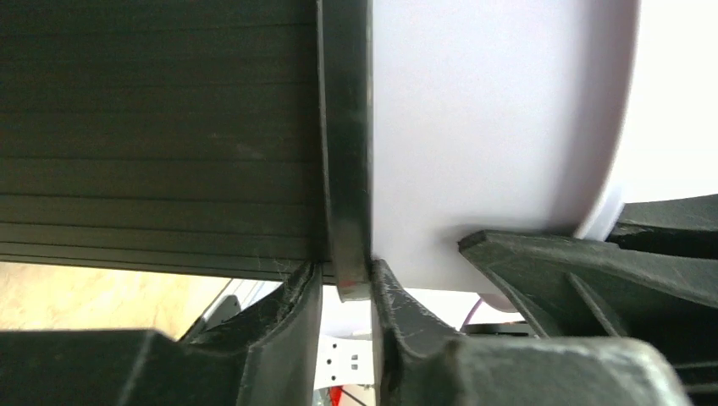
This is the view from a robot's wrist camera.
how far away is the spot at <371, 130> from the camera in this shot
In millimeters, please.
Approx. 103 mm.
What is the depth value of the spot at <196, 183> (millimeters)?
Approx. 122 mm.
Tell me how far into the scene the spot at <50, 289> sits, measured from the camera. In millimeters, please.
Approx. 303 mm.
What's the depth to the spot at <46, 23> (millimeters)?
Approx. 106 mm.
The spot at <57, 46> vs the spot at <555, 332>, which is nearer the lens?
The spot at <57, 46>.
Estimate the camera's range to the spot at <226, 232>. In millimeters, please.
Approx. 132 mm.
Kindly provide the distance between the spot at <50, 289> and the spot at <57, 46>. In millimeters, please.
Approx. 286 mm.
